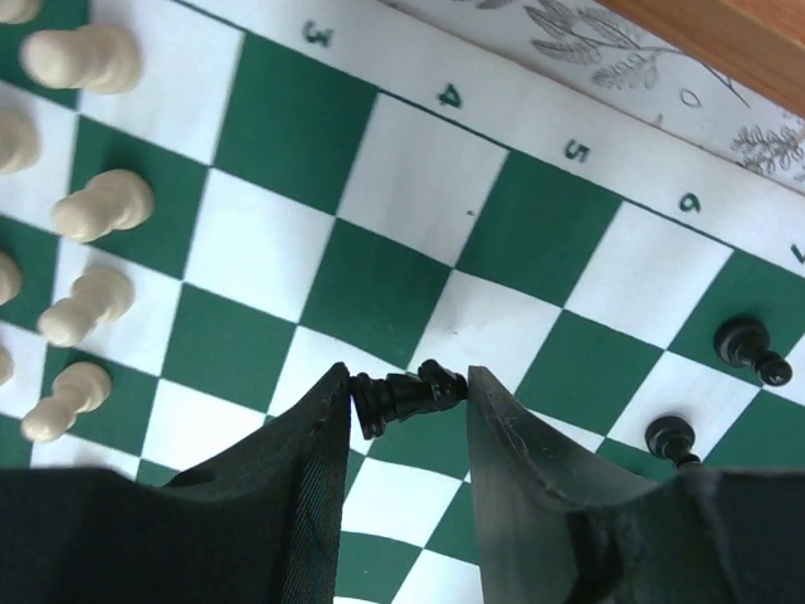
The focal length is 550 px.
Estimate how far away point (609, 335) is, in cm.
17.0
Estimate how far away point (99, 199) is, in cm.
13.7
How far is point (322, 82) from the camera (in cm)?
14.1
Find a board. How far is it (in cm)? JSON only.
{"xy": [421, 210], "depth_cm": 15.4}
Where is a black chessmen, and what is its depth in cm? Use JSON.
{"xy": [743, 340], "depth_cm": 16.4}
